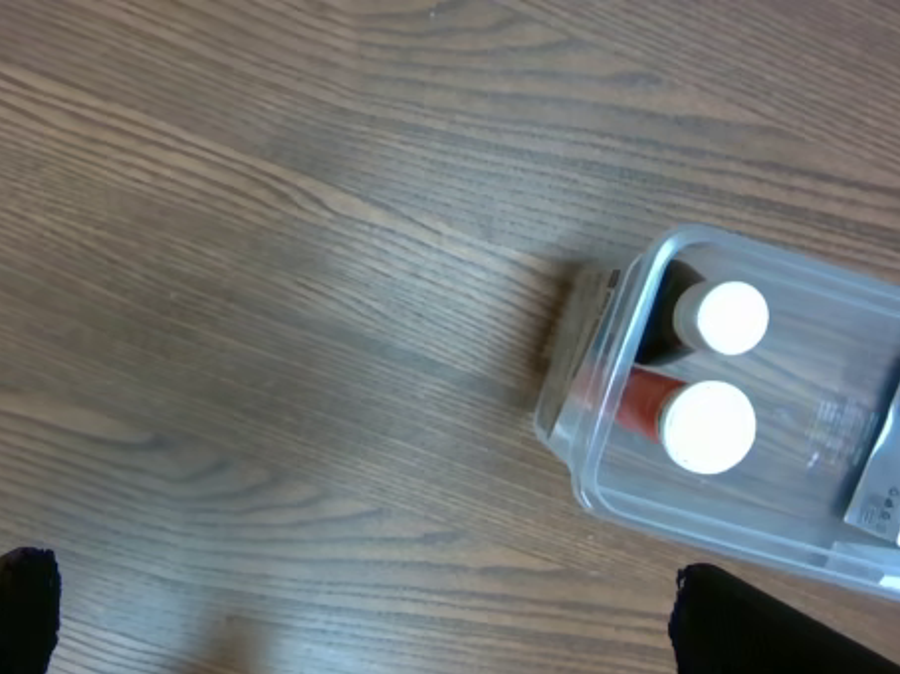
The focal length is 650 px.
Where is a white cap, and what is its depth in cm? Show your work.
Location: (706, 417)
Opposite edges: (659, 428), (754, 428)
Apparent size = 754 - 659 = 95 px
True size ≈ 3.6 cm
Depth = focal length × true size / apparent size = 650 × 3.6 / 95 = 24.6 cm
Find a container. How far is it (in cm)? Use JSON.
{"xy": [760, 512], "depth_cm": 39.3}
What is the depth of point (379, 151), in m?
0.35
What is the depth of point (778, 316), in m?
0.38
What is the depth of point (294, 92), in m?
0.34
